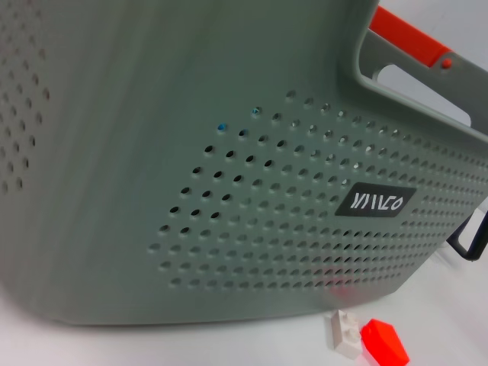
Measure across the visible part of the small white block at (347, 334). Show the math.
Real size ≈ 1.8 cm
Edge pixels: (333, 336), (359, 333)
Size in pixels = sqrt((359 - 333)^2 + (336 - 333)^2) = 26 px
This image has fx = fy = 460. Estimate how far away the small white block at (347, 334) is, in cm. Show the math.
Depth = focal length * real size / size in pixels = 460 * 1.8 / 26 = 31.8 cm
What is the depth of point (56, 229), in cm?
17.8
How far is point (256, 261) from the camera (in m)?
0.232
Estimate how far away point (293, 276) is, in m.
0.258
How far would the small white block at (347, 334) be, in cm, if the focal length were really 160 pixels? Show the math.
Depth = focal length * real size / size in pixels = 160 * 1.8 / 26 = 11.1 cm
